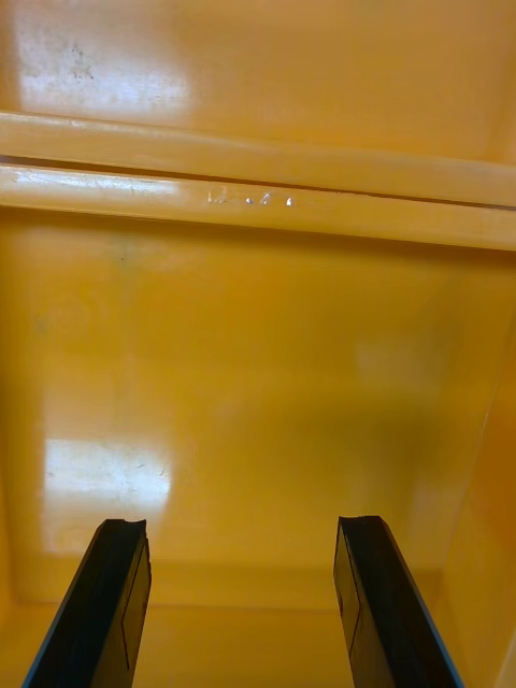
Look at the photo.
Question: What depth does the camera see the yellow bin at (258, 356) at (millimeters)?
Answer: Approximately 243 millimeters.

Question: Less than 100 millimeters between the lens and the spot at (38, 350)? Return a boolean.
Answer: false

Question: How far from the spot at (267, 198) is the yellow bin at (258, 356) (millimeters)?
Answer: ~107 millimeters

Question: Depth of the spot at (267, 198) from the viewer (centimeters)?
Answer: It's roughly 15.7 centimeters from the lens.

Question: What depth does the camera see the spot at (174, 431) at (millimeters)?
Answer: 256 millimeters or so.

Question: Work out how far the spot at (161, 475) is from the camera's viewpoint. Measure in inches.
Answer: I'd estimate 10.5 inches.

